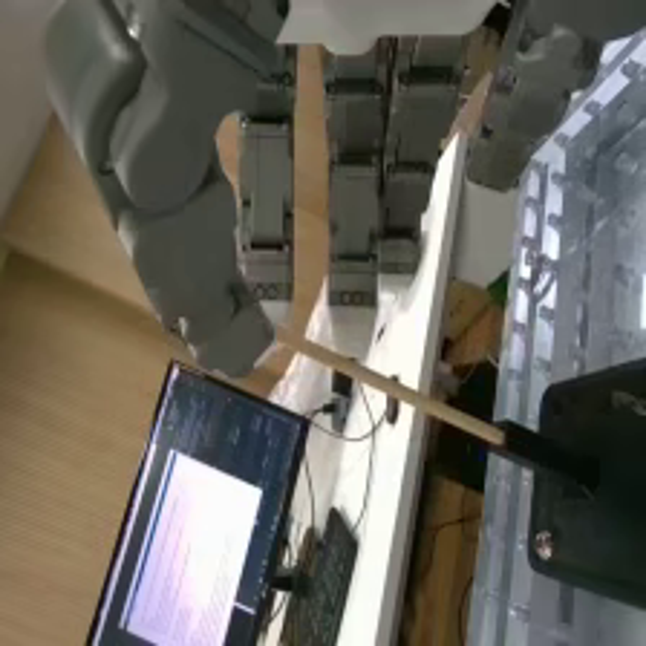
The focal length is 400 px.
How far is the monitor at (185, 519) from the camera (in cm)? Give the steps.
Actual size ≈ 31.6 cm
Edge pixels: (131, 503), (278, 547)
Size in the image = √((278 - 131)² + (547 - 503)²) = 153 px
Distance from the camera = focal length · actual size / size in the image = 400 · 31.6 / 153 = 82.6 cm
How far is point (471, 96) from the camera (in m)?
2.029
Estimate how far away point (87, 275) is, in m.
2.332
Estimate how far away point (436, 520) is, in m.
1.635
